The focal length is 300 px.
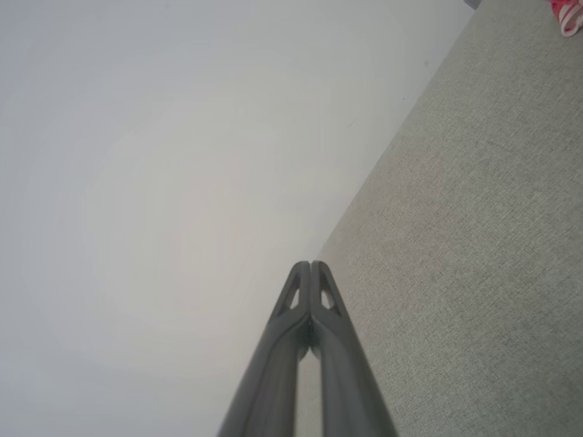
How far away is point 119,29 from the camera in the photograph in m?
0.510

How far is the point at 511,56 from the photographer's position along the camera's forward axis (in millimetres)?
223

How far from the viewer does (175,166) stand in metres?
0.600

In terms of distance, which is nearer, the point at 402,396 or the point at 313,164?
the point at 402,396

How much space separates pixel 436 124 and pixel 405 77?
0.318 metres

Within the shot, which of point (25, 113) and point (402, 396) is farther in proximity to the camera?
point (25, 113)

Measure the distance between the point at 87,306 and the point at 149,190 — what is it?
0.281 m

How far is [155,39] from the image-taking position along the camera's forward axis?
522 mm

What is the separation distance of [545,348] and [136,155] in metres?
0.637

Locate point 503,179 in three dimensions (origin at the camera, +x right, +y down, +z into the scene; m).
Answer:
(0.135, -0.025, 0.184)

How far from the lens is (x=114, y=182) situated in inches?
22.43

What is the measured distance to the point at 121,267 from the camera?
1.945 feet

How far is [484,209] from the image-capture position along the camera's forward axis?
18.8cm

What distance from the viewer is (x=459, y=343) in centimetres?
16.6

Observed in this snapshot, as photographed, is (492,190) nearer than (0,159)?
Yes

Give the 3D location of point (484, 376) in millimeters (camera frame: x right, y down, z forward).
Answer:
(103, 84, 146)

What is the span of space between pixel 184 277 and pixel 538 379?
603 millimetres

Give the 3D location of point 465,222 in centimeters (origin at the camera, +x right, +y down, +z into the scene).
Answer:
(11.9, 0.2, 19.8)

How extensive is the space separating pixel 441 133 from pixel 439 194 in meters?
0.070

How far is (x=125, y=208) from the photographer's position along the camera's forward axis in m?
0.577

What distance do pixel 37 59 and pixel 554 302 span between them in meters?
0.715
